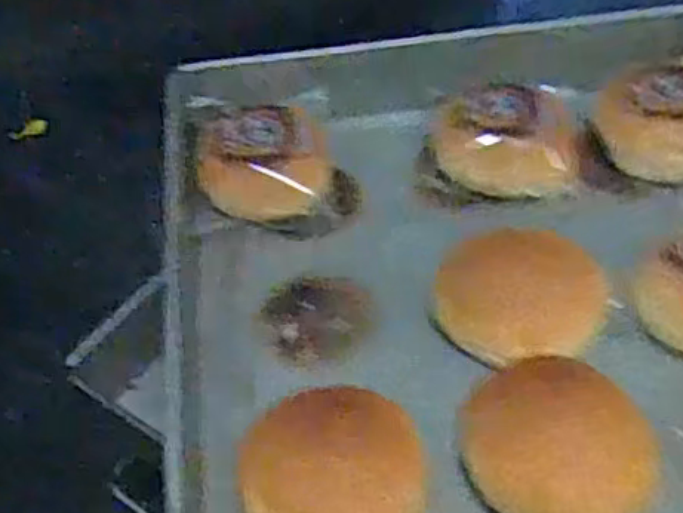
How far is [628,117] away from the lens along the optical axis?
0.645m

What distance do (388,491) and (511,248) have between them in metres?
0.162

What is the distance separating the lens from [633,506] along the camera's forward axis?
46.5cm

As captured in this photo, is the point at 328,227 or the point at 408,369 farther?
the point at 328,227

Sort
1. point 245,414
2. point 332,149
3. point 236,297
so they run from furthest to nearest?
point 332,149 > point 236,297 > point 245,414

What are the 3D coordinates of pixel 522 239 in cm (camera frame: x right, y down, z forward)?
(10.6, -1.0, 53.5)

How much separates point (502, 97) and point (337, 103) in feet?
0.423

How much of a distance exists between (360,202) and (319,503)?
0.242 meters

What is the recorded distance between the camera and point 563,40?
703 mm

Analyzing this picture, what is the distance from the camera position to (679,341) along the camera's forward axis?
52.4 centimetres

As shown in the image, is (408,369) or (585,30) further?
(585,30)

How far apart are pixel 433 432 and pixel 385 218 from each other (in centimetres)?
17.4

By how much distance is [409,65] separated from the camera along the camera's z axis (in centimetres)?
70.5

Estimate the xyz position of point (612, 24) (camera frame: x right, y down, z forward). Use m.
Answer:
(0.206, -0.176, 0.695)

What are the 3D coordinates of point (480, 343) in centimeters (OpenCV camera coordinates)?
(8.2, 5.1, 53.6)

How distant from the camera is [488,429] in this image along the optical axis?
0.490m

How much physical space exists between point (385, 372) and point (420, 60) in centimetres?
28.2

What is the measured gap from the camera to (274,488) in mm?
449

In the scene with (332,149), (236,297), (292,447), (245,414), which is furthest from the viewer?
(332,149)

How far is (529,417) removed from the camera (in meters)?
0.487

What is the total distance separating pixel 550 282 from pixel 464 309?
0.172 ft

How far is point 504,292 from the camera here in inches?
21.10
